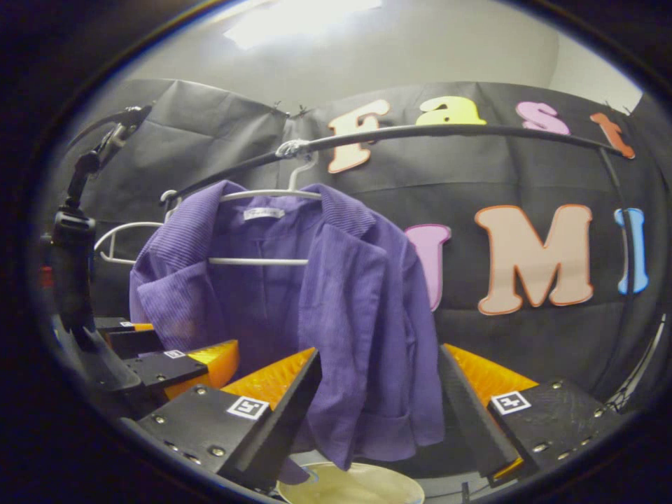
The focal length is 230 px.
dist pixel (x=276, y=109) to pixel (x=246, y=284)?
1: 261 centimetres 2: 169 centimetres 3: 110 centimetres 4: 403 centimetres

3

how far away is pixel (x=263, y=186) from the camera in this shot
1: 39 centimetres 2: 77 centimetres

2

When you look at this picture and think about how far things are from the camera, which would you say is nearer, pixel (x=246, y=284) or pixel (x=286, y=106)?
1: pixel (x=286, y=106) 2: pixel (x=246, y=284)

2

What is the direct line distance between pixel (x=263, y=186) and pixel (x=298, y=209)?
1: 27 centimetres 2: 7 centimetres 3: 13 centimetres 4: 56 centimetres

4

Can you measure pixel (x=286, y=106) to pixel (x=493, y=123)?
1: 307 centimetres 2: 213 centimetres 3: 148 centimetres 4: 102 centimetres

4

What's the camera's distance to pixel (x=297, y=141)?
1: 59 centimetres 2: 29 centimetres 3: 120 centimetres

2

Depth estimate for pixel (x=276, y=109), please.
1: 191 centimetres 2: 90 centimetres

2

Pixel (x=493, y=123): more than 29 centimetres from the lens or not?
1: Yes 2: No

1

